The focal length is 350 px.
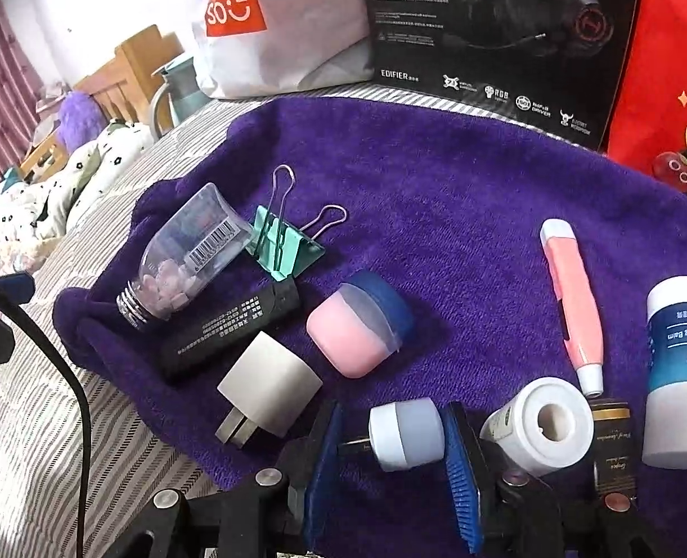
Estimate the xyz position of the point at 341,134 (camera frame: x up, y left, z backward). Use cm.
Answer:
(9.6, 0.3, -21.6)

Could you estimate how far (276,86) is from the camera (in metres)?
0.307

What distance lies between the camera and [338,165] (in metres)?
0.216

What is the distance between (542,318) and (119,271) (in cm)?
22.3

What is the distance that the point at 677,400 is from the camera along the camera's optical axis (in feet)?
0.229

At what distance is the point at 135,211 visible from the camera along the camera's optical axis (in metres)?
0.186

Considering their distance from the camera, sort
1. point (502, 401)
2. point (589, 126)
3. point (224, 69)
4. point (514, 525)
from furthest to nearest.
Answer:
point (224, 69) > point (589, 126) > point (502, 401) > point (514, 525)

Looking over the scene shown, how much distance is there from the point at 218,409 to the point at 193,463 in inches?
1.20

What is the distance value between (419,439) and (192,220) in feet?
0.473

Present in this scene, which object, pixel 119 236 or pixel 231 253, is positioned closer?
pixel 231 253

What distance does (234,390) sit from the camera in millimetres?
116

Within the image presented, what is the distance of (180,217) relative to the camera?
163 mm

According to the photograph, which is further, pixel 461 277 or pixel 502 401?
pixel 461 277

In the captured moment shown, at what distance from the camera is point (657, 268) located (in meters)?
0.126

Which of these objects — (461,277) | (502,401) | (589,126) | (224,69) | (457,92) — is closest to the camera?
(502,401)

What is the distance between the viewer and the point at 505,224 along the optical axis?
163 millimetres

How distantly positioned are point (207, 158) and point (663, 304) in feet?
0.859

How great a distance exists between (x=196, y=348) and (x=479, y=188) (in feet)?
0.555

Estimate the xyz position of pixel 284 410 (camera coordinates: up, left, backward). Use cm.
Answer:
(-4.6, 2.2, -11.6)

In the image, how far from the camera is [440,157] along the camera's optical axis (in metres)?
0.190

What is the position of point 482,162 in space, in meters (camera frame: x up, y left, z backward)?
(0.069, -0.076, -0.178)

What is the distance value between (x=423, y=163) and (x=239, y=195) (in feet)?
0.389

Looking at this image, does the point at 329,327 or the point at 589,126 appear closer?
the point at 329,327
